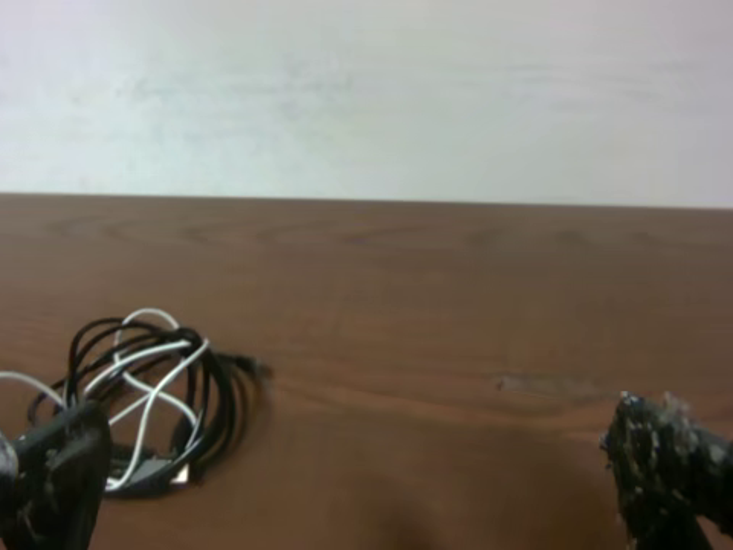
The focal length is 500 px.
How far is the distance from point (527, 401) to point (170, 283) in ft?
1.153

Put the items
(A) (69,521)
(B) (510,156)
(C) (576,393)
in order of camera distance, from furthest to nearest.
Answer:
1. (B) (510,156)
2. (C) (576,393)
3. (A) (69,521)

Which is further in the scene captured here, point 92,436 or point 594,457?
point 594,457

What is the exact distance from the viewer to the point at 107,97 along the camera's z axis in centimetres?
62.8

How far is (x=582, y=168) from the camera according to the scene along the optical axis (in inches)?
22.45

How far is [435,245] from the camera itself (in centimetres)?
52.9

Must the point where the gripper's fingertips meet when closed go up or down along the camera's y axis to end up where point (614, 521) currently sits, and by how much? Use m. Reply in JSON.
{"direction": "down", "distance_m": 0.096}

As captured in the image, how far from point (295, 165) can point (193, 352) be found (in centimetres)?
33.3

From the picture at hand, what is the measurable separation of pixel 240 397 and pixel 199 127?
407 mm

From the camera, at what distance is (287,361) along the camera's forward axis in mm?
386

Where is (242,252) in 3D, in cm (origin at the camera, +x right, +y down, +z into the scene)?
(-13.7, -2.4, 54.0)

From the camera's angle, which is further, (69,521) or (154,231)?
(154,231)

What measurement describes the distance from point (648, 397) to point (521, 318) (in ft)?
0.361

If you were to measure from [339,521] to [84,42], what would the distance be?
62.9 cm

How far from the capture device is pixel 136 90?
615 millimetres

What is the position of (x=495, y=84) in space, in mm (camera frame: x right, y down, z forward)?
(139, -206, 539)

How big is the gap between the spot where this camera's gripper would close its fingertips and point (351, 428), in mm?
242

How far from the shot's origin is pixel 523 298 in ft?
1.440

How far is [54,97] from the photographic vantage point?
2.107 feet

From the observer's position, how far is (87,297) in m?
0.481

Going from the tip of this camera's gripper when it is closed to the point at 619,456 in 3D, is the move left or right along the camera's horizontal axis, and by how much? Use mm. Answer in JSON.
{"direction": "right", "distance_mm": 51}

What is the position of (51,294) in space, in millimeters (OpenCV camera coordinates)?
(-319, 19, 488)

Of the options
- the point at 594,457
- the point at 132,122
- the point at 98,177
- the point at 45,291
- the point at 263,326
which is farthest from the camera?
the point at 98,177

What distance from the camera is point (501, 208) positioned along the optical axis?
59.6 cm

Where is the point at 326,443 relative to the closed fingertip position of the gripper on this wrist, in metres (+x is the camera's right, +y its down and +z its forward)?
(-0.023, 0.074, 0.223)

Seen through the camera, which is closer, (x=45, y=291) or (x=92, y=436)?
(x=92, y=436)

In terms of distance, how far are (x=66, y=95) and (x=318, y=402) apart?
0.570m
